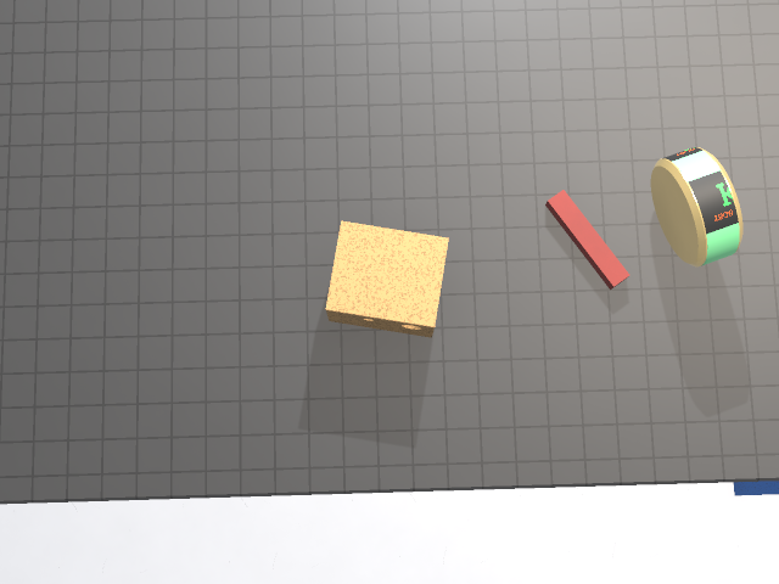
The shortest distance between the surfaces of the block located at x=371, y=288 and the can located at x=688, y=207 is 6 inches.
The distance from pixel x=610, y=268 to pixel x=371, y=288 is 7 inches.
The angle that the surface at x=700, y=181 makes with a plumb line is 77 degrees.
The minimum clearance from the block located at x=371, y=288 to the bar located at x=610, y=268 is 3 inches.
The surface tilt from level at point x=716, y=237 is 46 degrees.
